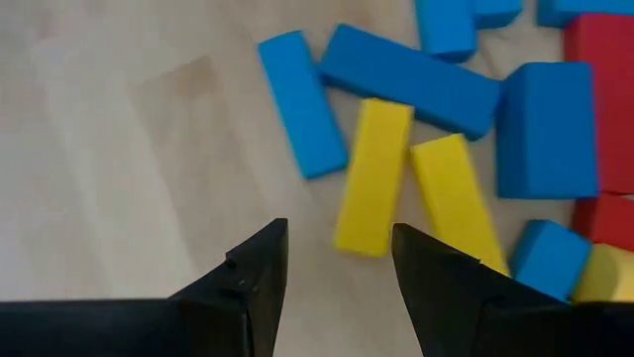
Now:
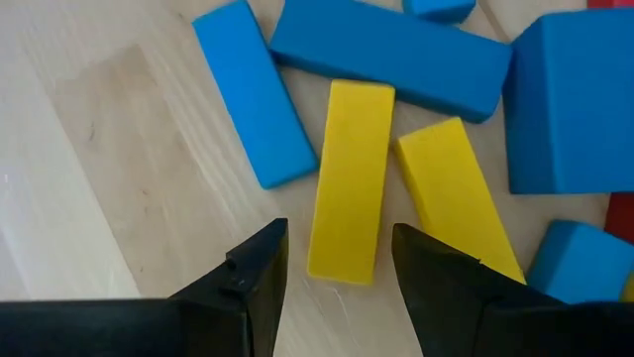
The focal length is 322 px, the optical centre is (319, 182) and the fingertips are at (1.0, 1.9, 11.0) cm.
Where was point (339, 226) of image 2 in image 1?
[364, 210]
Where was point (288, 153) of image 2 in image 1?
[326, 152]
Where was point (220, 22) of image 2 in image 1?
[280, 47]
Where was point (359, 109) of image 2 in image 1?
[385, 122]
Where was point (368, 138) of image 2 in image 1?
[387, 146]
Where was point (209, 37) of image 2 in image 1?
[270, 57]
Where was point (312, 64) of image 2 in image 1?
[350, 85]
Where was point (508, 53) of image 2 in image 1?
[499, 88]
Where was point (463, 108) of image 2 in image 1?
[462, 127]
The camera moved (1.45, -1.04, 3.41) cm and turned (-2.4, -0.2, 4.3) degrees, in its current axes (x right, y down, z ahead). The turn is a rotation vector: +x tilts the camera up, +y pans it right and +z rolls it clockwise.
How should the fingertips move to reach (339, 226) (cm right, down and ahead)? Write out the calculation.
Match in image 1: (364, 210)
Lens distortion: small
Corrected for the turn = (364, 210) rotated by (2.4, 0.2, -4.3) degrees = (366, 193)
Parallax in y = 193 - 226 = -33 px
Pixels from centre = 193 - 182 = 11 px
Depth = (focal length * move down - pixels from centre * move ahead) / parallax = (322 * (-1.04) - 11 * 3.41) / (-33) = (-334.88 - 37.51) / (-33) = -372.39 / (-33) = 11.3 cm
Right of the camera = (x - centre x) * depth / focal length = (339 - 319) * 11.3 / 322 = 0.7 cm
Down from the camera = (y - centre y) * depth / focal length = (226 - 182) * 11.3 / 322 = 1.5 cm
From the fingertips = (right, down, depth) - fingertips = (0.7, 1.5, 11.3) - (1.0, 1.9, 11.0) = (-0.3, -0.4, 0.3) cm
If I closed now, would that point be between the fingertips? yes
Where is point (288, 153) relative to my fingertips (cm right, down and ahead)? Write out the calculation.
Match in image 1: (326, 152)
Lens distortion: small
Corrected for the turn = (326, 152) rotated by (2.4, 0.2, -4.3) degrees = (324, 138)
Parallax in x = 324 - 288 = 36 px
Pixels from centre = 324 - 319 = 5 px
Depth = (focal length * move right - pixels from centre * move ahead) / parallax = (322 * 1.45 - 5 * 3.41) / 36 = (466.9 - 17.05) / 36 = 449.85 / 36 = 12.5 cm
Right of the camera = (x - centre x) * depth / focal length = (288 - 319) * 12.5 / 322 = -1.2 cm
Down from the camera = (y - centre y) * depth / focal length = (153 - 182) * 12.5 / 322 = -1.1 cm
From the fingertips = (right, down, depth) - fingertips = (-1.2, -1.1, 12.5) - (1.0, 1.9, 11.0) = (-2.2, -3.0, 1.5) cm
If I closed now, would that point be between the fingertips? no
